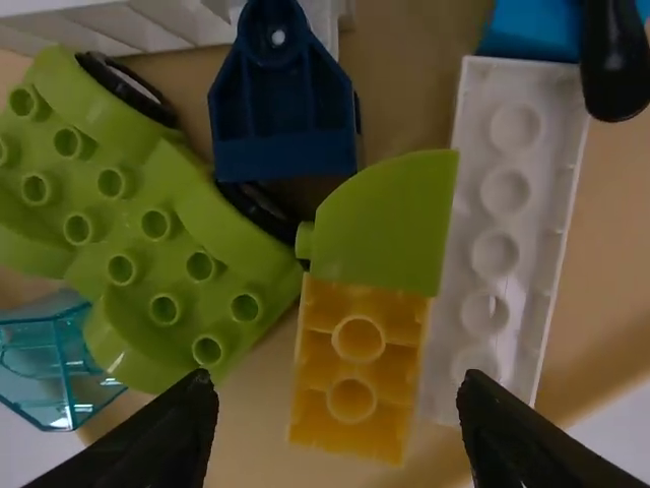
<question>If the yellow brick near (350,432) and the beam traded places in a tray, with the yellow brick near (350,432) moving to where the beam is, which way in the image would the yellow brick near (350,432) move, right or left? Format: JSON</question>
<answer>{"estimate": "right"}</answer>
<question>If the photo were rotated 90 degrees clockwise, which would be further left: the beam or the yellow brick near (350,432)? Format: JSON</question>
<answer>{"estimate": "the yellow brick"}</answer>
<question>In a left-to-right scan of the image, is the beam met before or after the midpoint? Format: JSON</question>
<answer>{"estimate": "after"}</answer>
<question>Treated as a south-up map, would the beam lie to the south of the yellow brick near (350,432)? Format: JSON</question>
<answer>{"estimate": "yes"}</answer>
